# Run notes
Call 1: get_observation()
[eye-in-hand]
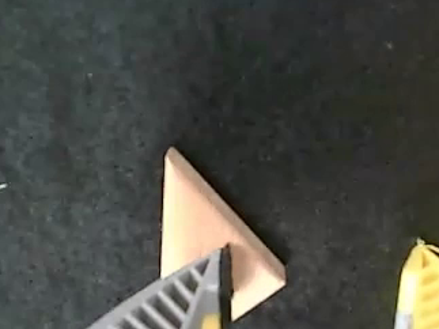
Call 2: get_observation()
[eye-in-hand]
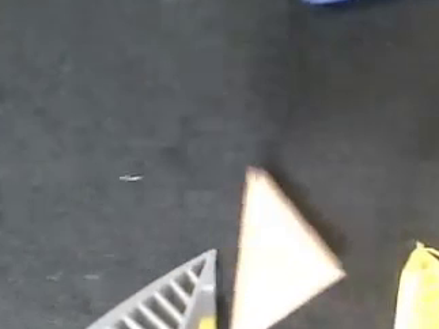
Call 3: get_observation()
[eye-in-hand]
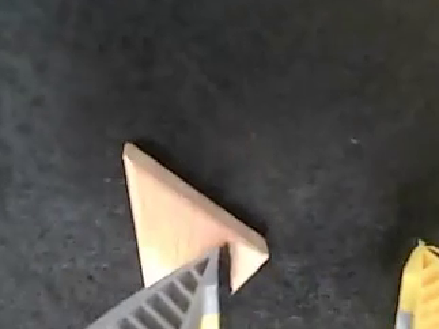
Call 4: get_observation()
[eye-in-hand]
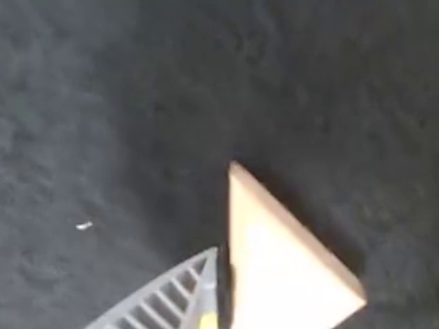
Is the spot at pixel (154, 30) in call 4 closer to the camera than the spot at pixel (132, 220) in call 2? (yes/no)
yes
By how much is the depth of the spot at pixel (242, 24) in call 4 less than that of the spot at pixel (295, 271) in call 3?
25 mm
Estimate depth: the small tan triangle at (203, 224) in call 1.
about 120 mm
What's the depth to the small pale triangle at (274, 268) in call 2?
about 160 mm
